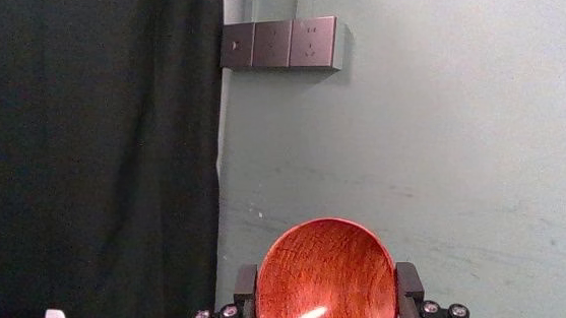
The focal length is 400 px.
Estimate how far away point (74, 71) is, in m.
0.70
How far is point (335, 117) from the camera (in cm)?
72.6
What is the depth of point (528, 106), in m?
0.56
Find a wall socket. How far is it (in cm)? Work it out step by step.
Position in the image: (280, 44)
Edge pixels: (282, 21), (282, 67)
Apparent size = 67 - 21 = 46 px
Real size ≈ 8.4 cm
Distance = focal length * real size / apparent size = 400 * 8.4 / 46 = 73.0 cm
